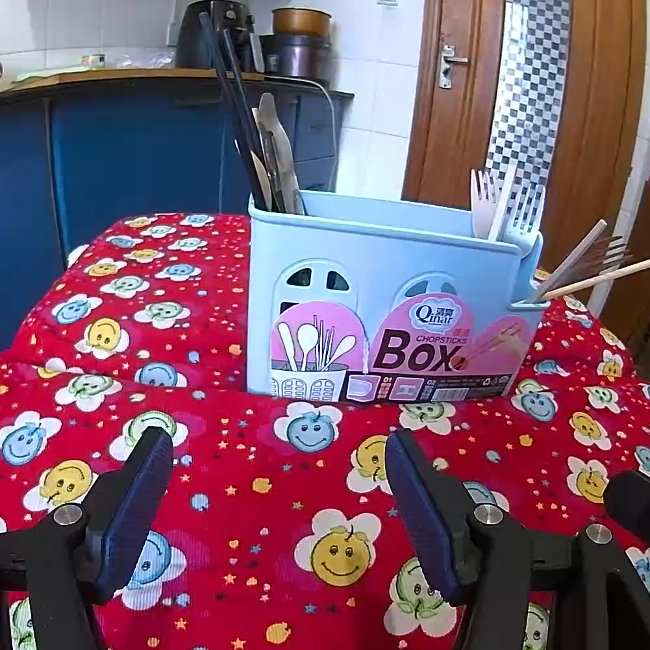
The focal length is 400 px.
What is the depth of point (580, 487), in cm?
17.3
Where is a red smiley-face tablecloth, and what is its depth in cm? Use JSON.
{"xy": [265, 489], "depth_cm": 18.0}
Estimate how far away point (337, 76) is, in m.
1.390
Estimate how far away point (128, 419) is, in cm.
20.8
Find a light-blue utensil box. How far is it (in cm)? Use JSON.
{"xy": [389, 300], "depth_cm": 20.3}
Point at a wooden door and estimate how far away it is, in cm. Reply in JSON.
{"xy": [525, 79], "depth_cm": 103.7}
